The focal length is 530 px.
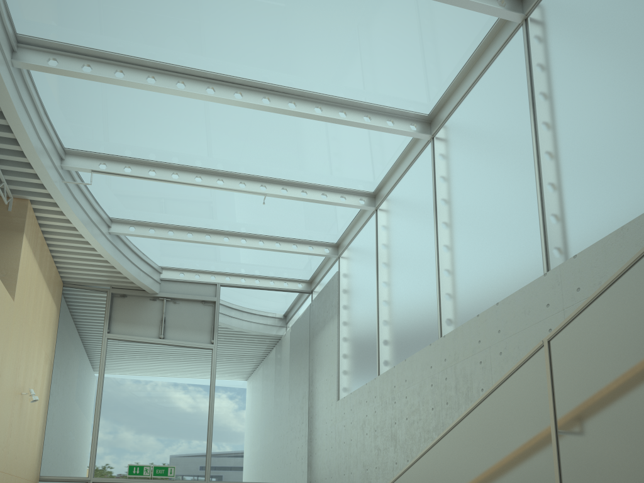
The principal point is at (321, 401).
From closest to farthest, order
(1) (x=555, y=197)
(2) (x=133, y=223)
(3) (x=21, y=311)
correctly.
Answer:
(1) (x=555, y=197) → (3) (x=21, y=311) → (2) (x=133, y=223)

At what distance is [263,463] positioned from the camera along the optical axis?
10216 millimetres

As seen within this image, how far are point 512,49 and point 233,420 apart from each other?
285 inches

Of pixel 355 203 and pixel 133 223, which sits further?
pixel 133 223

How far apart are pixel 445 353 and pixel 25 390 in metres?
5.84

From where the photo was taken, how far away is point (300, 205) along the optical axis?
8.29 metres

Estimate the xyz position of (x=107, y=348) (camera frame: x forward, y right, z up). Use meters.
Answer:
(9.77, -3.92, 0.96)

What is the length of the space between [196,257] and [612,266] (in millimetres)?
7839

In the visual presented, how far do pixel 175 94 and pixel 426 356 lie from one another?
3.87 metres

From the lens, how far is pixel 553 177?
436cm

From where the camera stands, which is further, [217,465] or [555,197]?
[217,465]

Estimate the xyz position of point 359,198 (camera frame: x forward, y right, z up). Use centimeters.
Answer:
(802, 56, 305)

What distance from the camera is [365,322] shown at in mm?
8152

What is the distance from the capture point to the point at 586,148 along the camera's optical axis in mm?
4029

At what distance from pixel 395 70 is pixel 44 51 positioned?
3513 mm

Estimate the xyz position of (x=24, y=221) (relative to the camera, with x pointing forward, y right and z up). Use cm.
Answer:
(690, -384, 232)

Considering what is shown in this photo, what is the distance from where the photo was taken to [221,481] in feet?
32.5

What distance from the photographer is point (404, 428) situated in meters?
6.55

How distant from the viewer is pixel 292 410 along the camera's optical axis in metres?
10.6

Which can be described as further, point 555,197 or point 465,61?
point 465,61

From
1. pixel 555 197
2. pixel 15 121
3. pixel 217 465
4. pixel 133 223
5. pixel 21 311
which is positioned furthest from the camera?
pixel 217 465

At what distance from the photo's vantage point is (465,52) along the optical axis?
18.1 ft

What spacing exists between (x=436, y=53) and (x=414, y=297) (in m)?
2.56
